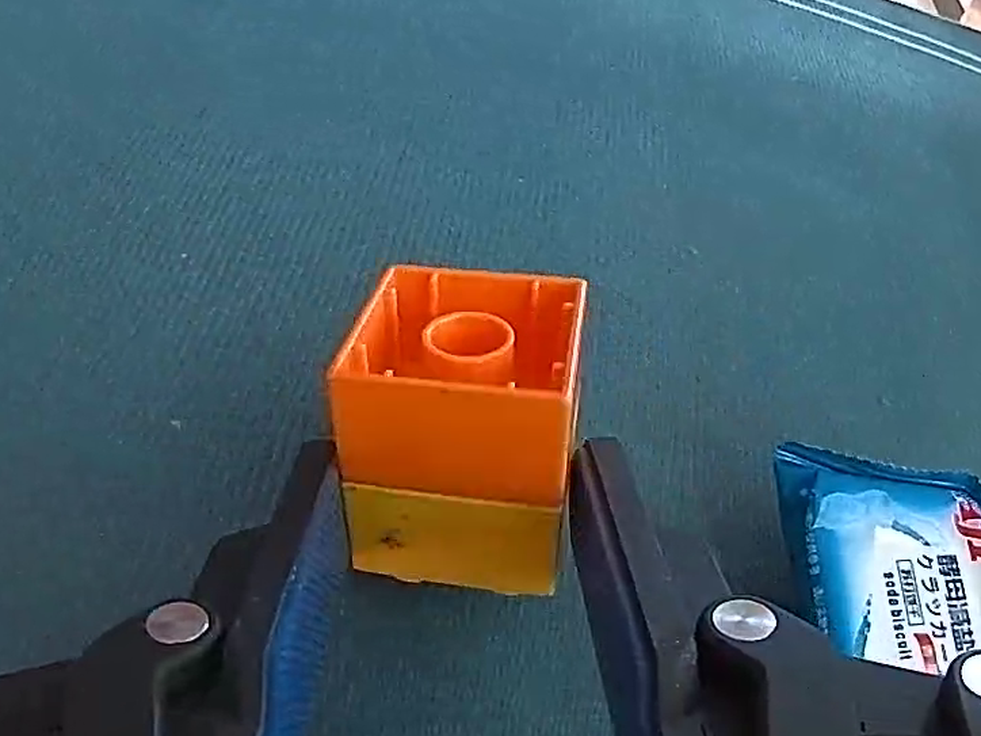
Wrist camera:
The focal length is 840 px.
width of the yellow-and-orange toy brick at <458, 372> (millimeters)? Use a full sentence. Edge to edge, the yellow-and-orange toy brick at <458, 372> spans 33 mm.
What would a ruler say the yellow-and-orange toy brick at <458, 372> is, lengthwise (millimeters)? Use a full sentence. In the real world, the longest dimension of the yellow-and-orange toy brick at <458, 372> is about 49 mm.
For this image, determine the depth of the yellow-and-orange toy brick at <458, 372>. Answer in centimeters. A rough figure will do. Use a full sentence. The yellow-and-orange toy brick at <458, 372> appears at a camera distance of 12 cm.
